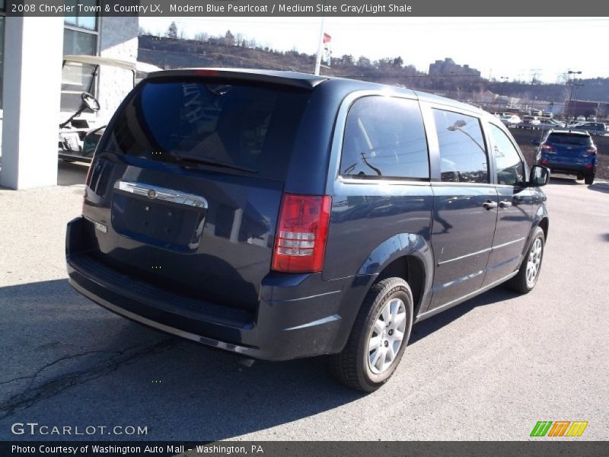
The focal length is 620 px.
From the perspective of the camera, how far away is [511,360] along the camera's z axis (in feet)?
15.5

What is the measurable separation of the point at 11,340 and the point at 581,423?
144 inches

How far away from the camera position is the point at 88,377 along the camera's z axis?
12.1 ft

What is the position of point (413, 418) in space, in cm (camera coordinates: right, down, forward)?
(65, 112, 368)

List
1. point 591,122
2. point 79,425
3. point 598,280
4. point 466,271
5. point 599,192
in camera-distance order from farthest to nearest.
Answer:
point 591,122 > point 599,192 > point 598,280 > point 466,271 > point 79,425

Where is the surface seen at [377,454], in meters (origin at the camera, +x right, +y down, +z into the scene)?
(0.38, 1.18, 3.26)

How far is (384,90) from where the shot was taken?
4.00 meters

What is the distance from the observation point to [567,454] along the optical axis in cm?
349

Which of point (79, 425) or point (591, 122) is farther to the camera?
point (591, 122)

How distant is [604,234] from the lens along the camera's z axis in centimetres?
1078

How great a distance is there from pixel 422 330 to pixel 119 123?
293 centimetres

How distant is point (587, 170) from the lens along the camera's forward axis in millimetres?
19375

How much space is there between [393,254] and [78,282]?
1.97 m

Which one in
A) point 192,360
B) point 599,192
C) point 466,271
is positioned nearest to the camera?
point 192,360

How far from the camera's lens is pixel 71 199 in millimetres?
8422

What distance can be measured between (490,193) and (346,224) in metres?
2.12

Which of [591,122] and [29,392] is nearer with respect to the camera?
[29,392]

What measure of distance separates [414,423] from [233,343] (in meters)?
1.21

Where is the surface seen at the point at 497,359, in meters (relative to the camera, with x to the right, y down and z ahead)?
(1.47, 0.99, 4.73)

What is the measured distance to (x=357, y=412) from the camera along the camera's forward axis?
12.1 ft

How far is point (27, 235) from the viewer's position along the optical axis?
6.56m

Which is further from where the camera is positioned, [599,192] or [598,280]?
[599,192]

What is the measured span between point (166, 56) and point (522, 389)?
1440 centimetres
